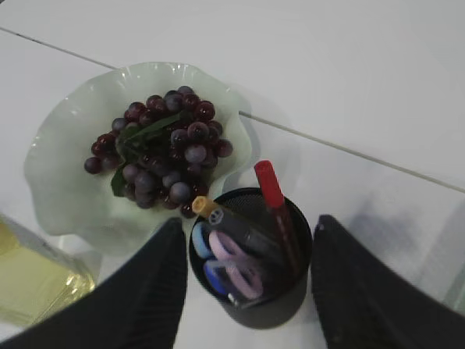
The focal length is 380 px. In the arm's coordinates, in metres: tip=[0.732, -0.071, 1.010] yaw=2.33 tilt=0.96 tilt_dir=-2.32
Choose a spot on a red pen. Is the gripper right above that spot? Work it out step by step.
Red pen: at (267, 180)
Spot straight below the gripper: (264, 297)
Gap right in the image: about 0.006 m
Gap up in the image: about 0.066 m
Image right, in the arm's axes = (cos(yaw), sin(yaw)) = (cos(2.33), sin(2.33)) = (-0.688, 0.725)
Image up, in the arm's axes = (-sin(yaw), cos(yaw)) = (-0.725, -0.688)
Move = gap right * image right + gap up * image up = 0.006 * (-0.688, 0.725) + 0.066 * (-0.725, -0.688) = (-0.052, -0.041) m
Goal = tip + move = (0.732, -0.071) + (-0.052, -0.041) = (0.680, -0.112) m
Length of the move = sqrt((-0.052)^2 + (-0.041)^2) = 0.066 m
Lined up (within 0.02 m)? 0.066 >= 0.02, so no
